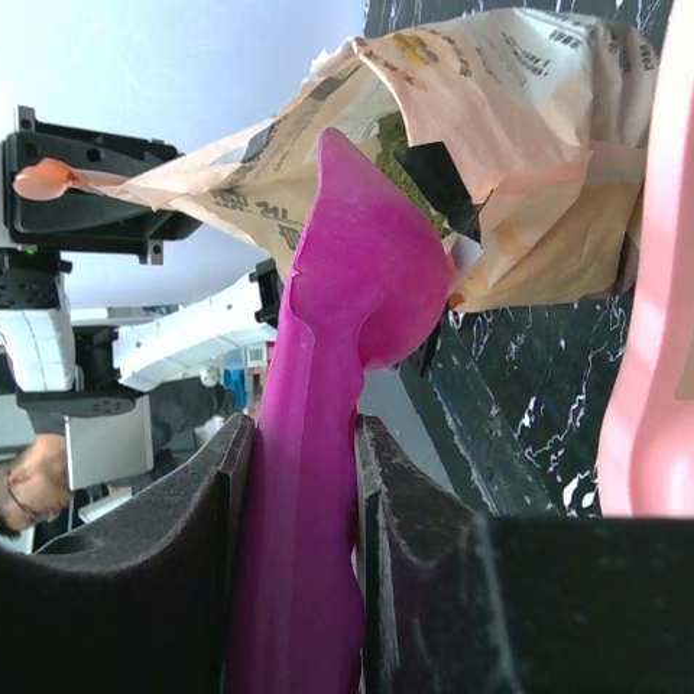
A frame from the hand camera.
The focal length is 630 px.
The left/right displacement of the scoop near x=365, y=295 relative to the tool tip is 0.6 inches to the right.
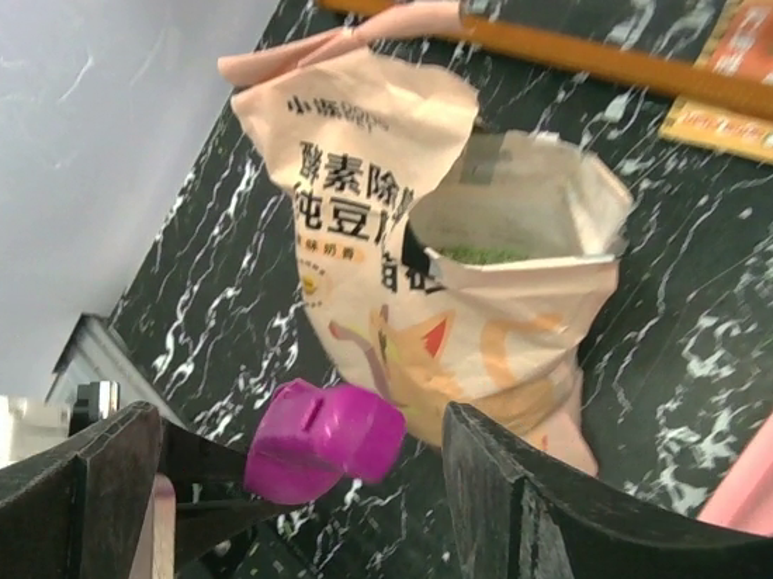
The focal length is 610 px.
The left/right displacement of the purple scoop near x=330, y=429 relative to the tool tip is 0.3 inches to the right.
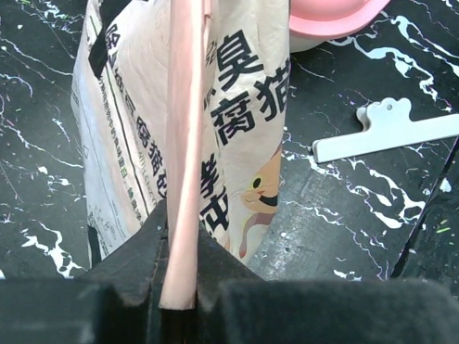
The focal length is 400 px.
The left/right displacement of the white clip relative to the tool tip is 7.7 inches to the right.
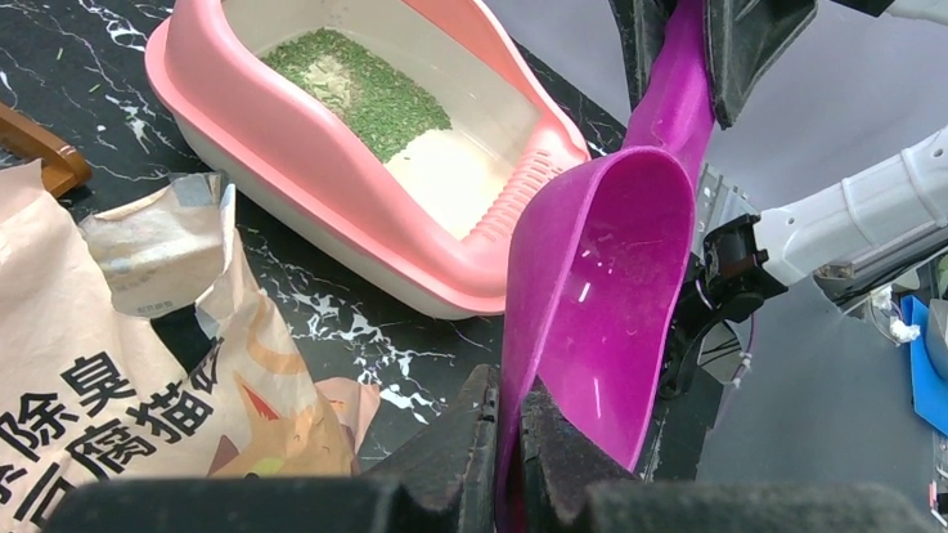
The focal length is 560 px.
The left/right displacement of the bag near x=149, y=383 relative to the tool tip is 5.9 inches to the left.
